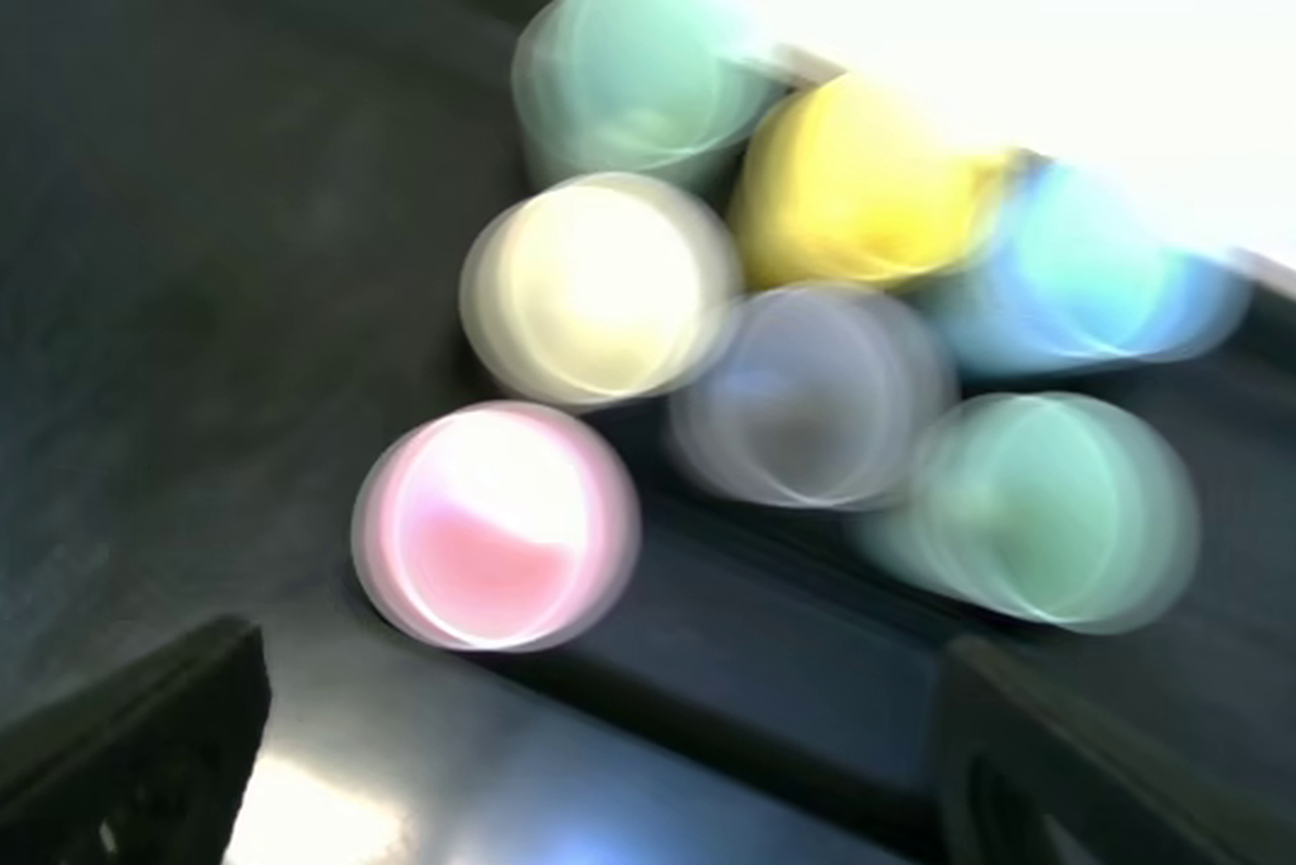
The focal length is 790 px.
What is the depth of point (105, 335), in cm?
32.7
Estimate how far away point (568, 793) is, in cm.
31.2
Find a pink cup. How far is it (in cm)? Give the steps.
Pixel: (495, 517)
Edges: (495, 403), (495, 648)
Size in pixels = 648 - 403 = 245 px
Actual size: about 7.5 cm
Depth = focal length * actual size / size in pixels = 790 * 7.5 / 245 = 24.2 cm
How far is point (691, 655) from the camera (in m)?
0.325
